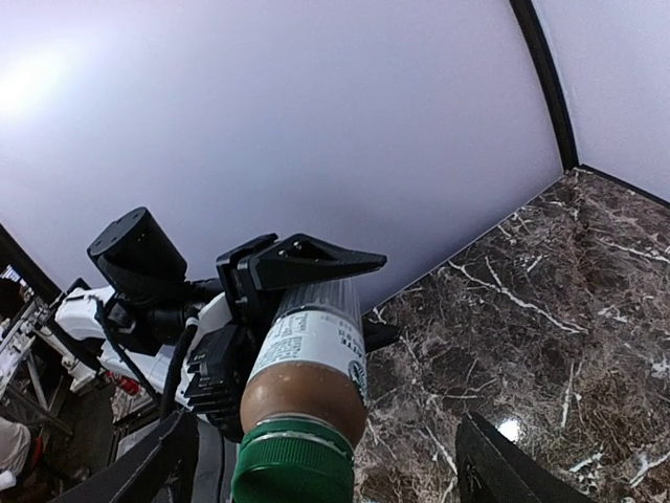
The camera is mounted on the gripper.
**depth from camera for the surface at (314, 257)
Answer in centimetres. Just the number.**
24.3

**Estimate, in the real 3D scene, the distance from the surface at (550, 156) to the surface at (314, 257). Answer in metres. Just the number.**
0.657

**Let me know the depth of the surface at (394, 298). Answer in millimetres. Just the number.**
633

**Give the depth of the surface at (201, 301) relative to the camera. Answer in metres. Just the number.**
0.257

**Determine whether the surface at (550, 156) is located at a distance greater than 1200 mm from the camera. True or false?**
false

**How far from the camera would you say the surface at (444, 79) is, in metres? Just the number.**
0.532

